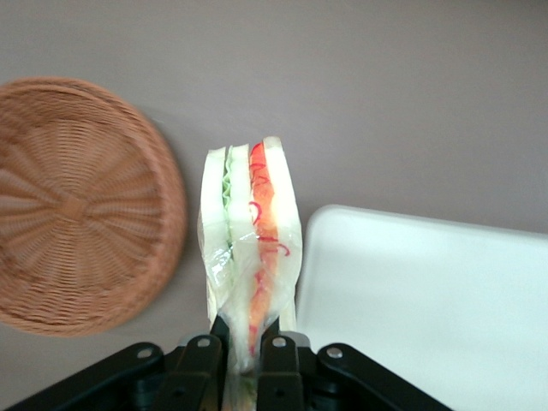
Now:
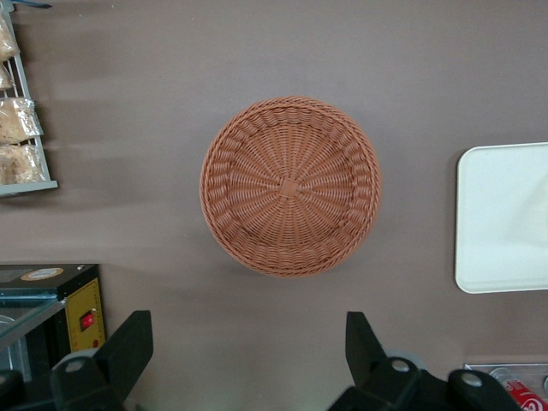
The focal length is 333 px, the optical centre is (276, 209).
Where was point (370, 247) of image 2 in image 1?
[179, 310]
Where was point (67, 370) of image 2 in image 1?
on the gripper
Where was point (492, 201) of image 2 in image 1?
[349, 280]
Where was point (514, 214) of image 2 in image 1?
[375, 302]
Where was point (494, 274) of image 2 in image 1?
hidden
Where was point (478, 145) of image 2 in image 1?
[340, 202]
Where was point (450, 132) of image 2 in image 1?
[307, 177]
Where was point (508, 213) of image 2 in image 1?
[367, 300]
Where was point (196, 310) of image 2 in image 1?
out of view
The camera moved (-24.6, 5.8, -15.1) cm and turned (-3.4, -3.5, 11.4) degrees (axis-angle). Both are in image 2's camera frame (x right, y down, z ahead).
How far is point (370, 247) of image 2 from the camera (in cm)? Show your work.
Match in image 1: (179, 310)
Lens distortion: small
With the camera's turn undone = (179, 310) rotated by (3.4, 3.5, -11.4) degrees = (221, 302)
Shift in x = 221 - 370 = -149 px
Pixels from centre = 221 - 276 = -55 px
Depth = (focal length * move right - pixels from centre * move ahead) / shift = (333 * (-24.6) - (-55) * (-15.1)) / (-149) = (-8191.8 - 830.5) / (-149) = -9022.3 / (-149) = 60.6 cm
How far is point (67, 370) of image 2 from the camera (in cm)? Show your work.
Match in image 1: it moves with the camera, so can't triangulate
Estimated depth ≈ 10.1 cm
